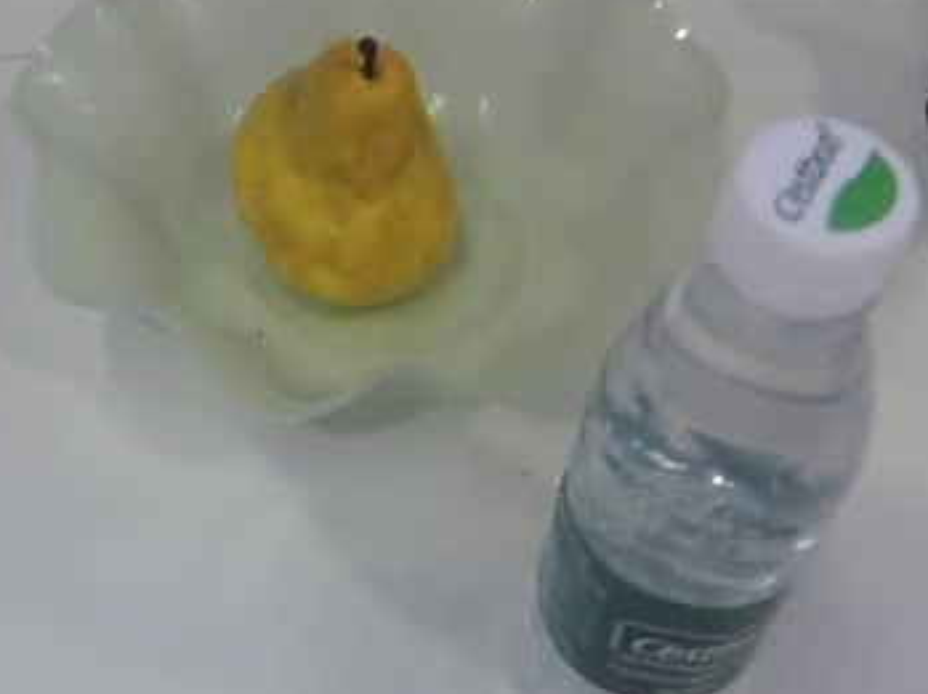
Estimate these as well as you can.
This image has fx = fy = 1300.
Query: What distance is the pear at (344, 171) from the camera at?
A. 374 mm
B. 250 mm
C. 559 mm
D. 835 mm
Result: A. 374 mm
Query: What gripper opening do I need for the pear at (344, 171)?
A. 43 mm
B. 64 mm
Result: B. 64 mm
